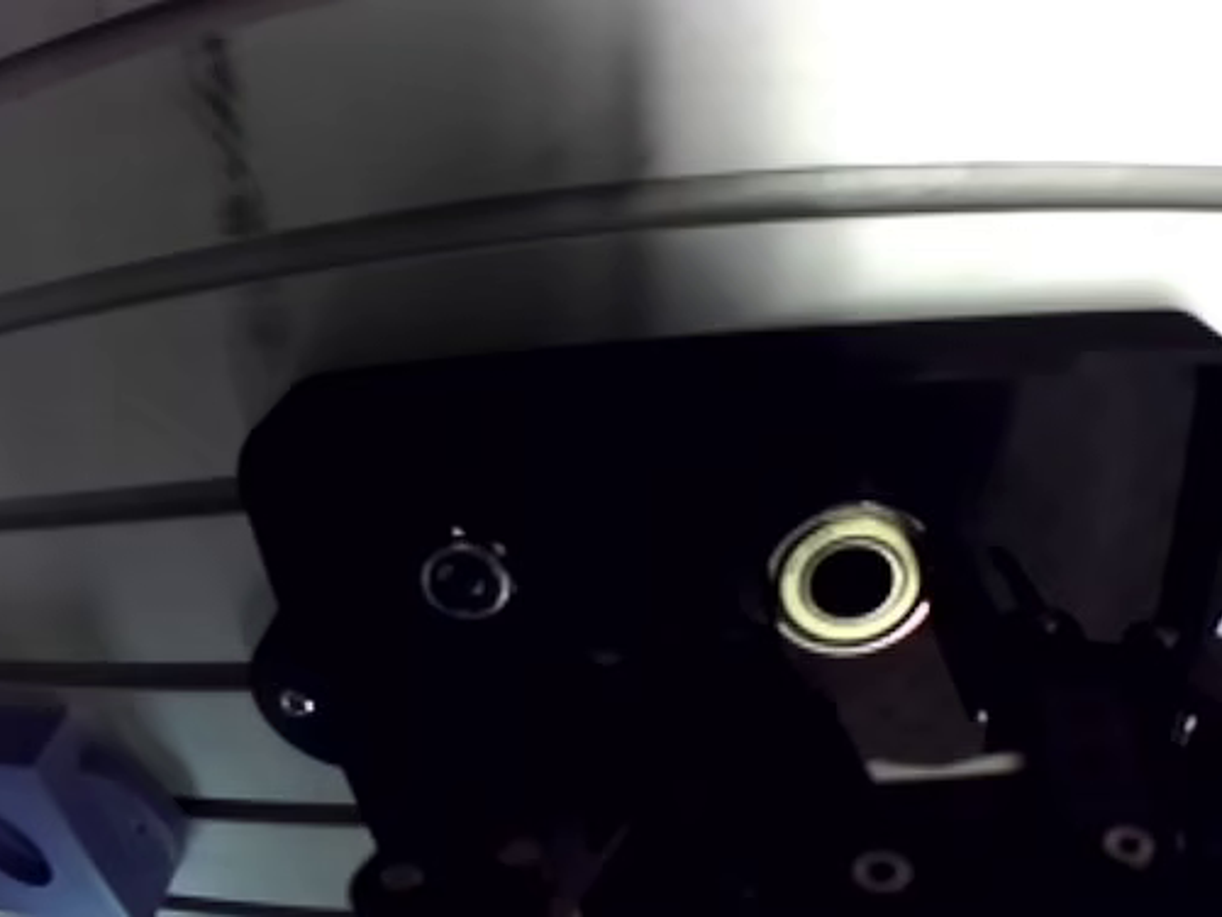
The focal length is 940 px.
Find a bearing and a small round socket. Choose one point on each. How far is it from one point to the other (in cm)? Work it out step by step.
Bearing: at (857, 574), depth ~ 17.8 cm
Small round socket: at (464, 579), depth ~ 18.1 cm
Difference across the image ~ 7.7 cm
Depth difference = 18.1 - 17.8 = 0.3 cm
Distance = sqrt(difference across the image**2 + depth difference**2) = sqrt(7.7**2 + 0.3**2) = 7.7 cm
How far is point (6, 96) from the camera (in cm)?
14.4
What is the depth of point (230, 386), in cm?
17.4
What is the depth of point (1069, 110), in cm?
15.2
